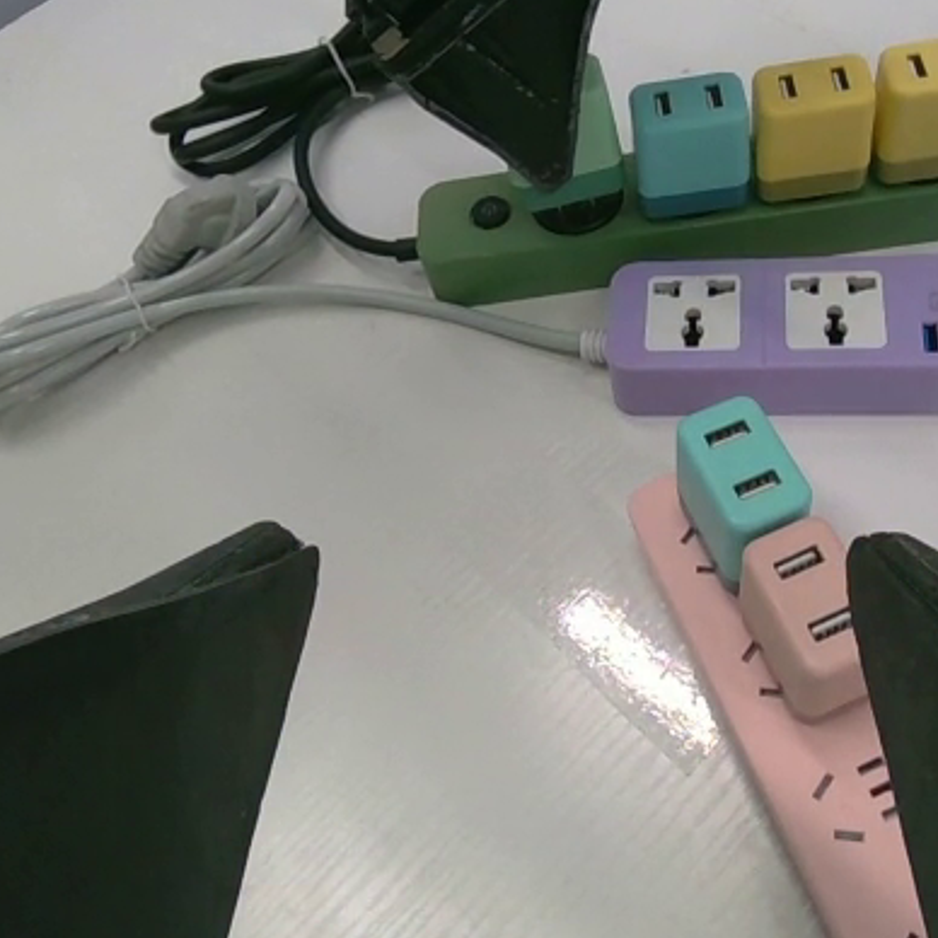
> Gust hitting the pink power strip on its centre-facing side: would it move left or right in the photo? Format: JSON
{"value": "right"}
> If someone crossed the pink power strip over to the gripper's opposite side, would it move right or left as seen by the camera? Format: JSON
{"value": "left"}
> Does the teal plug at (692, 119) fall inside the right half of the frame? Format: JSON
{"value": "yes"}
